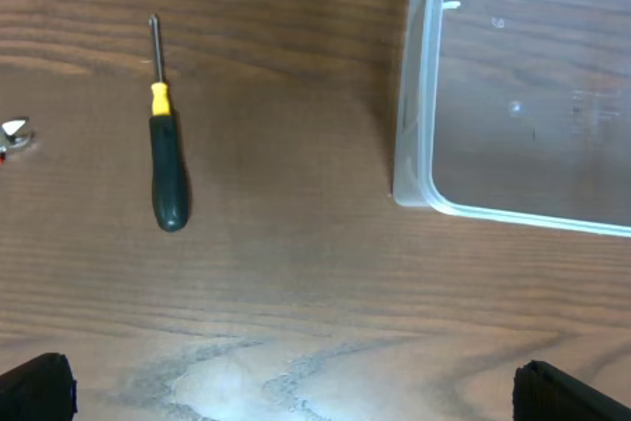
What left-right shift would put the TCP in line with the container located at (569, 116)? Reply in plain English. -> The lateral offset of the container located at (569, 116) from the gripper fingertips is 7.9 inches right.
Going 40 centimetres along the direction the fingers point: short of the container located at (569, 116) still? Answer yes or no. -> no
